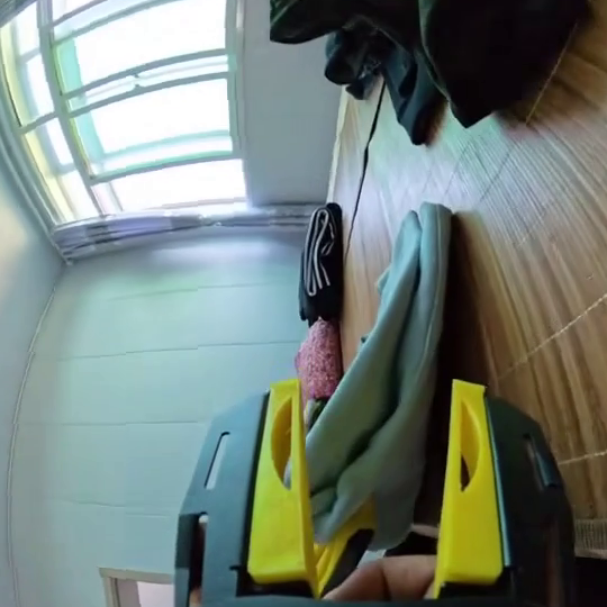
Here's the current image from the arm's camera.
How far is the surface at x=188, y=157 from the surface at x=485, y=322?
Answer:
Approximately 265 cm.
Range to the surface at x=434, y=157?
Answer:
Approximately 32 cm.
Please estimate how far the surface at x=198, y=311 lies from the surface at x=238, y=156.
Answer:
Approximately 116 cm.
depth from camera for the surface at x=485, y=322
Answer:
Approximately 21 cm.
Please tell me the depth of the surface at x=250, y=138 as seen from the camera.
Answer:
Approximately 213 cm.
